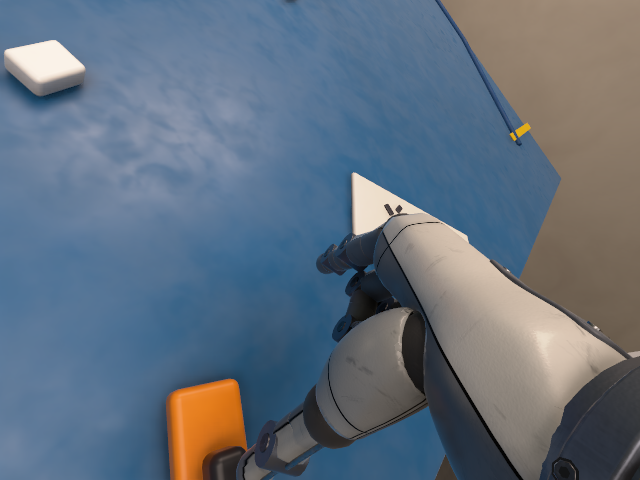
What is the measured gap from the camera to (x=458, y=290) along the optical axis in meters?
0.090

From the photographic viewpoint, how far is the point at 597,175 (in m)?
1.924

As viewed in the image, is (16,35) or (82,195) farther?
(16,35)

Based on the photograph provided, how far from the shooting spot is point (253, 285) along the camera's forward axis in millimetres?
289

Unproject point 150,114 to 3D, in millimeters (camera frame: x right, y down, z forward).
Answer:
(-148, -109, 301)

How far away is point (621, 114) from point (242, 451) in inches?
93.58

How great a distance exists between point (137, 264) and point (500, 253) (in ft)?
1.925

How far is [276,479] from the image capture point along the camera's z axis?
23.6 centimetres

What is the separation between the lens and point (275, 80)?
43.3cm

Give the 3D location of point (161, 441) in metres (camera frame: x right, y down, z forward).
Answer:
(-0.095, 0.121, 0.207)

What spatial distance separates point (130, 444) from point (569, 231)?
251.1cm

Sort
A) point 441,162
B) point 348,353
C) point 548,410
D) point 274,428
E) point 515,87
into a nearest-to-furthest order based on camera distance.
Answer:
point 548,410 → point 348,353 → point 274,428 → point 441,162 → point 515,87

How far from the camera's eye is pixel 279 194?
0.352 metres

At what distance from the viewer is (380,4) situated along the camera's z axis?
81.4cm

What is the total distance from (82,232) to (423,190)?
455 millimetres

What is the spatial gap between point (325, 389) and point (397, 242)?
0.055 metres

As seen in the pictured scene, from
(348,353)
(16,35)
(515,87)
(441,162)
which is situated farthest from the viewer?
(515,87)

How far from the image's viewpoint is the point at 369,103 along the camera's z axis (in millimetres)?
561

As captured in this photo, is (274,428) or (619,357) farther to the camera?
(274,428)

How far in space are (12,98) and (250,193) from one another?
181 mm

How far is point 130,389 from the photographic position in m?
0.208

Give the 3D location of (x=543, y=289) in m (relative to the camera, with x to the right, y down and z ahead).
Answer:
(1.498, 0.332, 2.309)
